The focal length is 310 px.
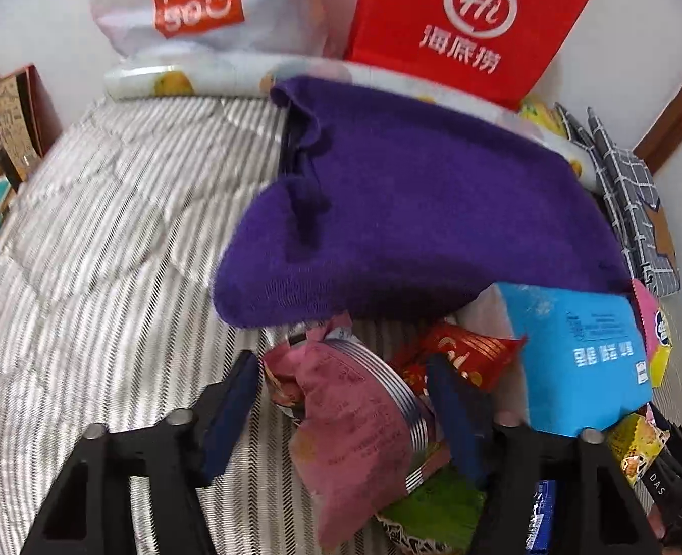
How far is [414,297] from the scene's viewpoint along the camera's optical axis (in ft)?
0.492

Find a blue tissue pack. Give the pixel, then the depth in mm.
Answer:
(585, 362), 117 mm

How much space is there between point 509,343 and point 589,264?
231mm

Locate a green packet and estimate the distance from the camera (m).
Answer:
[438,514], 0.087 m

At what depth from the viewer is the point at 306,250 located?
0.169 meters

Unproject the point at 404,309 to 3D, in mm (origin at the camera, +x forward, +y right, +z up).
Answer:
(158, 33, -17)

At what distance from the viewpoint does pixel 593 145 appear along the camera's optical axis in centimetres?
33.1

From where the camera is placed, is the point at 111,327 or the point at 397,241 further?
the point at 397,241

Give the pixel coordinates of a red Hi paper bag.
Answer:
[469, 13]

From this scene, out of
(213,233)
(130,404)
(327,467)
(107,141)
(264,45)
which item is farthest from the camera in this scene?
(264,45)

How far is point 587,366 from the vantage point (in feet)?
0.381

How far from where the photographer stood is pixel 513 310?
4.96 inches

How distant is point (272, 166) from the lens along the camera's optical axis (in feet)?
0.719

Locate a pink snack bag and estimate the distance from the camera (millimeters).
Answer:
(363,423), 92 millimeters

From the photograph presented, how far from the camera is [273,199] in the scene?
0.149 meters

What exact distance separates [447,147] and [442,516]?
11.83 inches

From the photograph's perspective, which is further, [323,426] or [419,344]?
[419,344]

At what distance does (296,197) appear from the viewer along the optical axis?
0.165 meters

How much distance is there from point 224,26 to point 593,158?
0.512 metres

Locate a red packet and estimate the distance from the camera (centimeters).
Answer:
(469, 352), 12.1 centimeters

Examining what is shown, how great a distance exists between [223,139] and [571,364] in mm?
280

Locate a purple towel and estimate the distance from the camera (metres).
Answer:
(413, 200), 0.226 metres

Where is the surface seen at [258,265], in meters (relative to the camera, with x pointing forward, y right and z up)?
(0.135, -0.037, 0.005)
